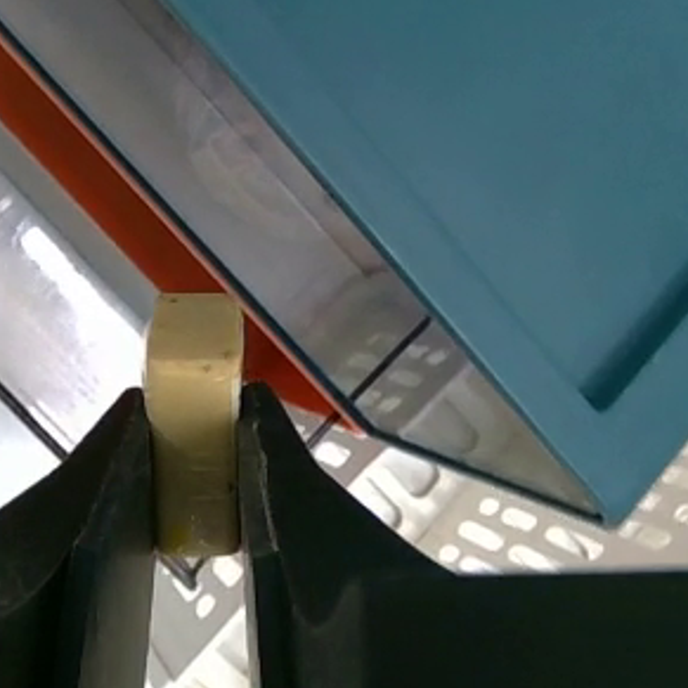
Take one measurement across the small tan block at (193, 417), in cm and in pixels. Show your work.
Physical size ≈ 3.9 cm
Edge pixels: (190, 561), (196, 294)
Size in the image = √((196 - 190)² + (561 - 294)²) = 267 px
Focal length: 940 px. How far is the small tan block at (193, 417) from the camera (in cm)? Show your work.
Distance = focal length × physical size / size in the image = 940 × 3.9 / 267 = 13.7 cm
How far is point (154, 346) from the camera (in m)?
0.131
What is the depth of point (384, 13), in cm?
11.4
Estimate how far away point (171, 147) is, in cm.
17.3
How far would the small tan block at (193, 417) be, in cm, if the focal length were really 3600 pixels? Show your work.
Distance = focal length × physical size / size in the image = 3600 × 3.9 / 267 = 52.6 cm
